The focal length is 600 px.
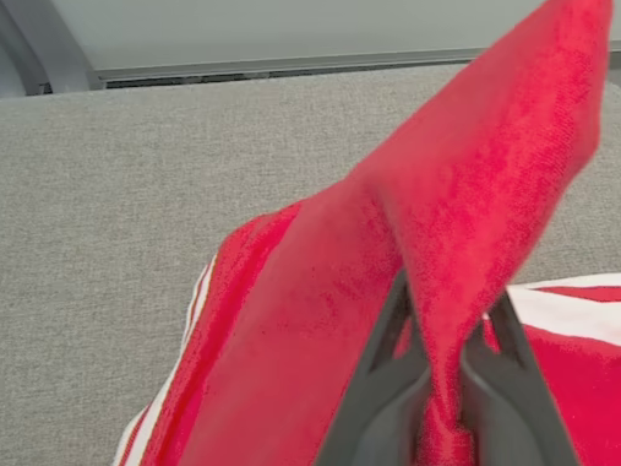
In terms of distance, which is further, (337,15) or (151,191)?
(337,15)

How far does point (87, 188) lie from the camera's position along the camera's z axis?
32.4 cm

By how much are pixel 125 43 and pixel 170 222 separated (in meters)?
0.473

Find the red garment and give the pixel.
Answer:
(497,136)

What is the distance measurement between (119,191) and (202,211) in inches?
1.71

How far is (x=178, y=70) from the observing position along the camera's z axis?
739mm

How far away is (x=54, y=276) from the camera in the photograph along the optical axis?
0.296m

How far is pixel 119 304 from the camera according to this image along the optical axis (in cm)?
28.6

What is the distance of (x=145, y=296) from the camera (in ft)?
0.943

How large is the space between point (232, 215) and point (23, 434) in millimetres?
122

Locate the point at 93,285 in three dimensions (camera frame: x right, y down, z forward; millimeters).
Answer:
(-94, 23, 293)

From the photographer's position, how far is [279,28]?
0.688 meters

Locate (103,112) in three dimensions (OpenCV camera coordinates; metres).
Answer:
(-0.111, -0.067, 0.358)

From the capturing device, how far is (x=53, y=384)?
0.890 ft

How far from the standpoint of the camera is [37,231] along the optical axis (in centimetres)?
31.1

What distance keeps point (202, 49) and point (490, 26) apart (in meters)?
0.331

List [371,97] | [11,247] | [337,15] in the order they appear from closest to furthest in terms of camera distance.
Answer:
[11,247], [371,97], [337,15]

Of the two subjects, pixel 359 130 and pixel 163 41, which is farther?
pixel 163 41
